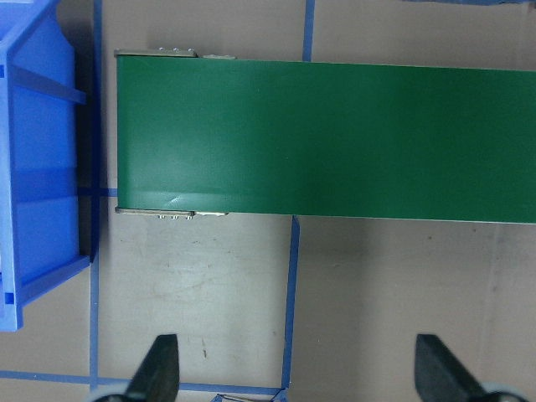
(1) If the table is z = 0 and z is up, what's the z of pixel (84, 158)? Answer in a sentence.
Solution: Its height is 0.0 cm.
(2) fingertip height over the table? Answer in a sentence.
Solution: The drop is 30.6 cm.
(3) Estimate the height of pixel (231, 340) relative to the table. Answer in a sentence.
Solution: Its height is 0.0 cm.
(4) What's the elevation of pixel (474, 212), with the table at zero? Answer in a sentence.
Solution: It's 6.8 cm up.
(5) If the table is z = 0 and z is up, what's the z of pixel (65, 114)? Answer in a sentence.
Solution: It's 3.0 cm up.
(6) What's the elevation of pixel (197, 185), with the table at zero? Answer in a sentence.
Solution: Its height is 6.8 cm.
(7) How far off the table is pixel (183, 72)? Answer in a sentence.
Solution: It's 6.9 cm up.
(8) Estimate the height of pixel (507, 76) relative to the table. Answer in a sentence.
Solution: It's 6.8 cm up.
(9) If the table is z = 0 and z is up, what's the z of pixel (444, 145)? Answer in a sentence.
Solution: It's 6.7 cm up.
